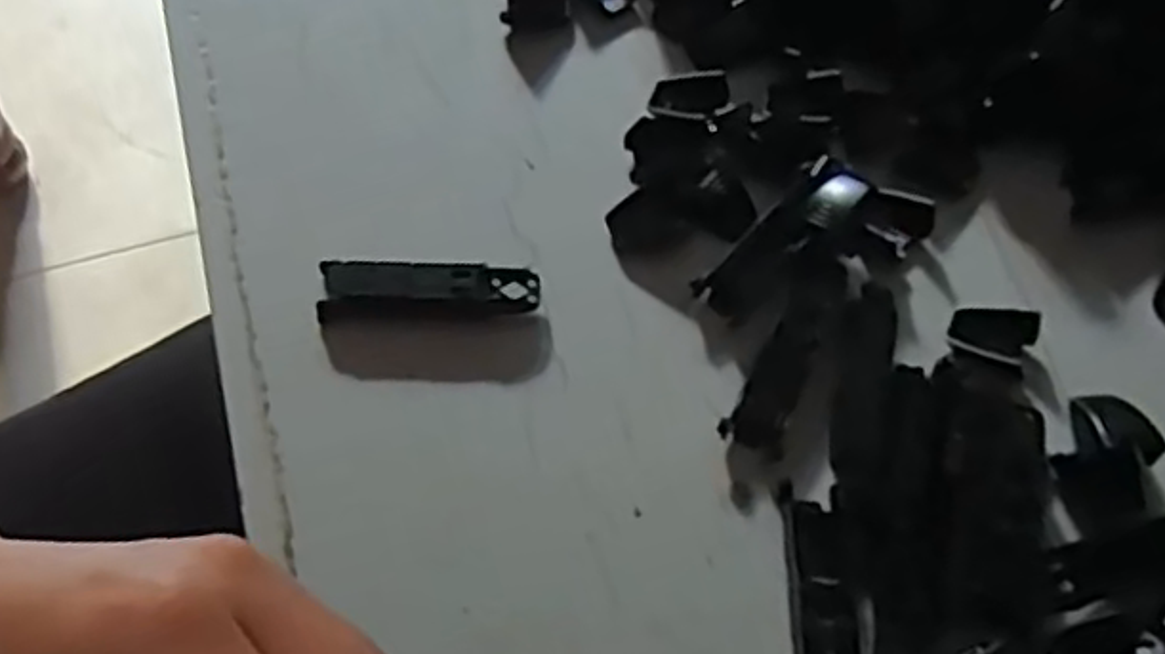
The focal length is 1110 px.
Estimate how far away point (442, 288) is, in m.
0.323
